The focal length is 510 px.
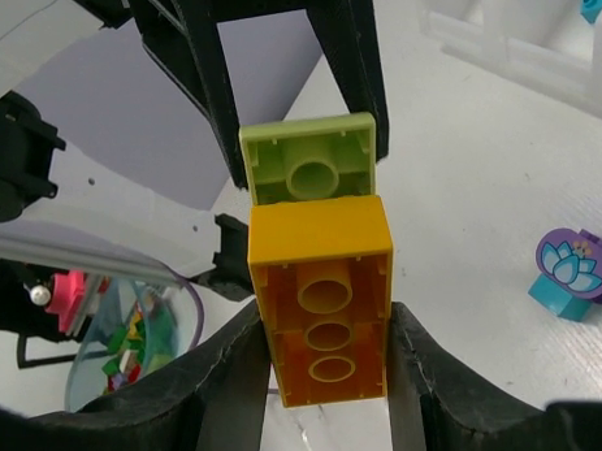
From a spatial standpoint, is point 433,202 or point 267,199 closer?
point 267,199

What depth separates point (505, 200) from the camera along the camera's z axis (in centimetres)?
44.5

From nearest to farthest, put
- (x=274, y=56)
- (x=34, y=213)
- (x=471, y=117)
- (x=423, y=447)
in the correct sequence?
(x=423, y=447), (x=34, y=213), (x=471, y=117), (x=274, y=56)

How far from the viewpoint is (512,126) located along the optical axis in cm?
45.8

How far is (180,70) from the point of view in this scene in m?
0.17

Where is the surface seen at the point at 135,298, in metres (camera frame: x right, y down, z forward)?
(-0.319, 0.143, 1.016)

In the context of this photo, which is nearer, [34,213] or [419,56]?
[34,213]

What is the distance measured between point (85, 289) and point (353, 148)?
141.6cm

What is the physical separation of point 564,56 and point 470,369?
14.59 inches

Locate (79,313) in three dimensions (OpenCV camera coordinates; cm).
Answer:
(-60.3, 24.4, 144.2)

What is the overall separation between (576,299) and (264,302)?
1.006 feet

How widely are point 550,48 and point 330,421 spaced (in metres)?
0.44

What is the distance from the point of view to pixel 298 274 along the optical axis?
0.12m

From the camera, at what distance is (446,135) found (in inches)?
20.61

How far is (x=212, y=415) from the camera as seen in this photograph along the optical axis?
0.08m

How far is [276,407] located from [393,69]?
0.46 metres

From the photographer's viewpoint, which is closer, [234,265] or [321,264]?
[321,264]

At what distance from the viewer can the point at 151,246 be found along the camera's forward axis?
1.749 feet

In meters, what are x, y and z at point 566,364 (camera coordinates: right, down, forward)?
(0.200, 0.105, 0.363)

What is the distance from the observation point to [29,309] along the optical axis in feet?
4.88

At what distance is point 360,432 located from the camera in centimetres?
51.8

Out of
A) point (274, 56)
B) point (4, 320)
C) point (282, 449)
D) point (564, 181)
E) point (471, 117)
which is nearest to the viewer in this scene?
point (564, 181)

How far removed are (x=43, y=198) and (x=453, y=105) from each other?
39.5 cm
